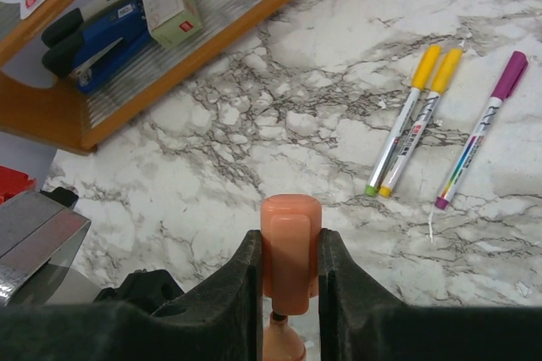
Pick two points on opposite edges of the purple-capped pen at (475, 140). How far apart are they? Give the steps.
Actual size ≈ 14.0 cm
Opposite edges: (439, 208), (523, 54)
Apparent size = sqrt((523 - 439)^2 + (208 - 54)^2) = 175 px
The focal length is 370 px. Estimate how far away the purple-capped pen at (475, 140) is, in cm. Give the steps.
Depth = focal length * actual size / apparent size = 370 * 14.0 / 175 = 29.6 cm
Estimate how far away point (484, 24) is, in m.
0.318
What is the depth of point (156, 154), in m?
0.448
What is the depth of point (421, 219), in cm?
30.6
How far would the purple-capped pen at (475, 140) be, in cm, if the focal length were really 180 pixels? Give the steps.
Depth = focal length * actual size / apparent size = 180 * 14.0 / 175 = 14.4 cm
